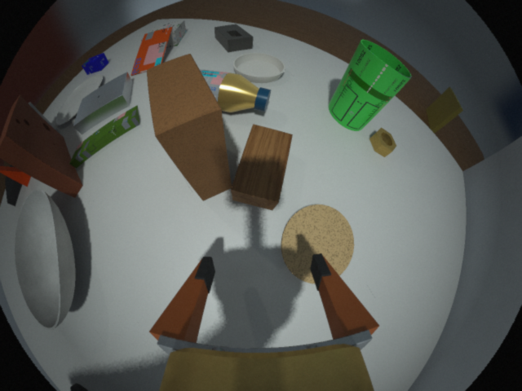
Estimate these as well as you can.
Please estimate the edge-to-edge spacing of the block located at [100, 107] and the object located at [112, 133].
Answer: Around 0.01 metres.
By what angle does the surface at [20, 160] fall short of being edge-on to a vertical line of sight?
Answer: Around 0°.
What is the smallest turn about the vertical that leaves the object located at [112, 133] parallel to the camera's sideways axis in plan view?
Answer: Around 29°.
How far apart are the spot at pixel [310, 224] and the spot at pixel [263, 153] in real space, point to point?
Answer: Around 0.09 metres.
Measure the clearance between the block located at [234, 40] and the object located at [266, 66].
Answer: Around 0.05 metres.
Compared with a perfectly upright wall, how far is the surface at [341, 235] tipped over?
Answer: Around 90°.
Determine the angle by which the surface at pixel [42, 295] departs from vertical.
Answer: Around 41°.
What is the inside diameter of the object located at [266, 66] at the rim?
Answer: Around 0.08 metres.
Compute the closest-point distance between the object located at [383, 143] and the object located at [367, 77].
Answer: Around 0.02 metres.
